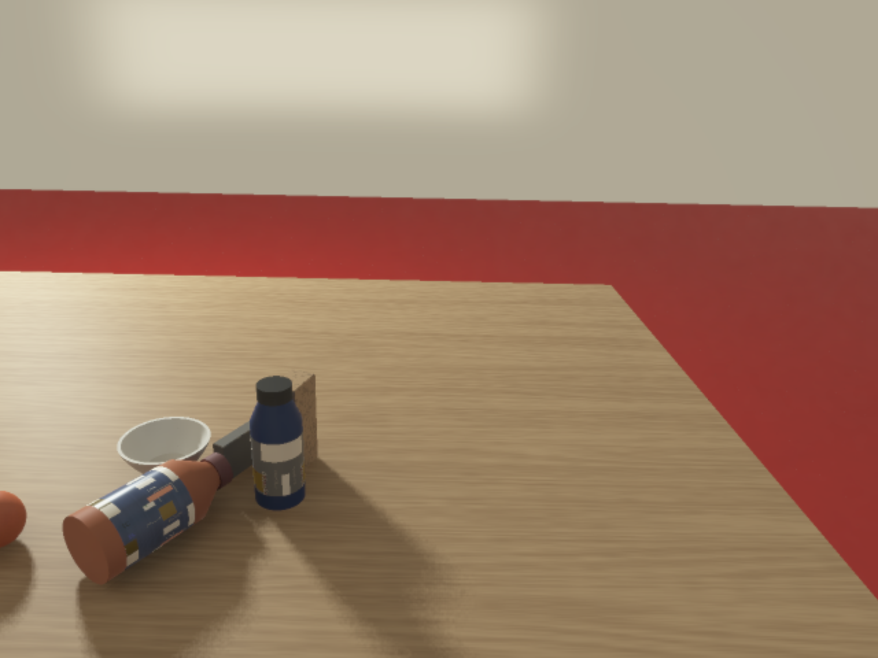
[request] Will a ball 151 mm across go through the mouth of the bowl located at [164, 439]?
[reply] no
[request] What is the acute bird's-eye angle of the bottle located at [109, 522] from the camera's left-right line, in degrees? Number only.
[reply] 58
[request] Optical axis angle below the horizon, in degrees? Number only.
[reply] 23
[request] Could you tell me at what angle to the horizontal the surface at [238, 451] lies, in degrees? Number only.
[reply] 90
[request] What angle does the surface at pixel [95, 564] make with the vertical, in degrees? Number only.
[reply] 0
